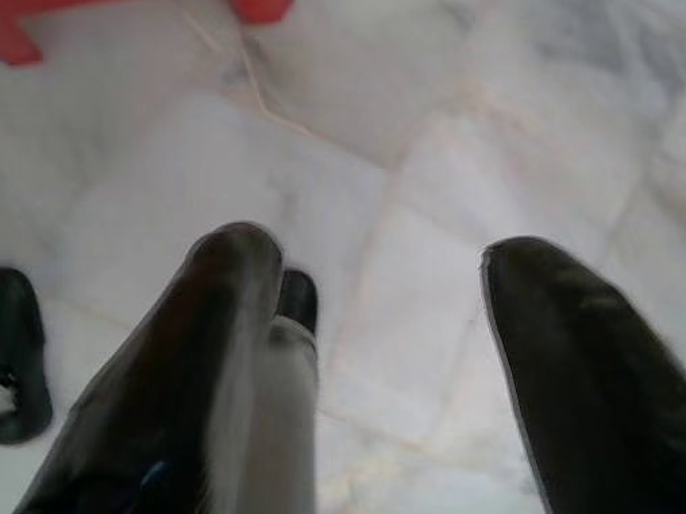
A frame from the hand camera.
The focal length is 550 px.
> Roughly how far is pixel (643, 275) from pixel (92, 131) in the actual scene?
about 70.4 cm
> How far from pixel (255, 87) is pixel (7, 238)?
about 33.8 cm
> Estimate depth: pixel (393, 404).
about 67.5 cm
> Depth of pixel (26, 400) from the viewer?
about 61.1 cm
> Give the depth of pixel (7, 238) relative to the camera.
about 63.0 cm
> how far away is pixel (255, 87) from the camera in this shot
about 63.7 cm
